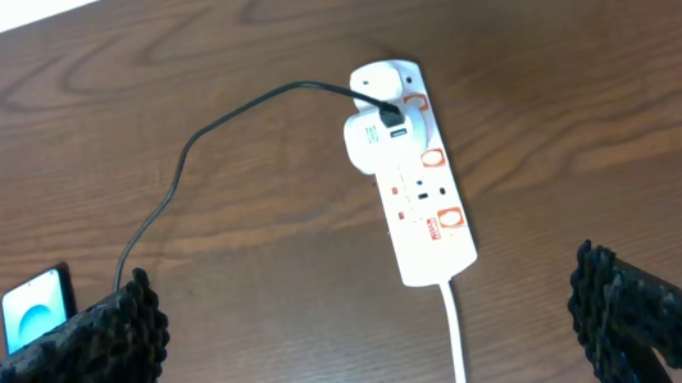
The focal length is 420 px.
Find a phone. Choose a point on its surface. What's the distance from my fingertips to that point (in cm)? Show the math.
Where the fingertips would meet: pixel (351, 303), depth ~ 9.5 cm
Phone: pixel (39, 306), depth ~ 41.7 cm
Forward = object depth - fingertip depth = 41.7 - 9.5 = 32.2 cm
Right of the fingertips ~ -31.8 cm
Down from the fingertips ~ 12.4 cm
Total distance = sqrt(forward**2 + right**2 + down**2) = sqrt(32.2**2 + (-31.8)**2 + 12.4**2) = 46.9 cm
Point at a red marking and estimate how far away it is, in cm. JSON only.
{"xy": [431, 220], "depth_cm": 34.8}
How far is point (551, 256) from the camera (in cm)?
34.8
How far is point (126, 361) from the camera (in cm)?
8.5
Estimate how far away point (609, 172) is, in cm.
35.7
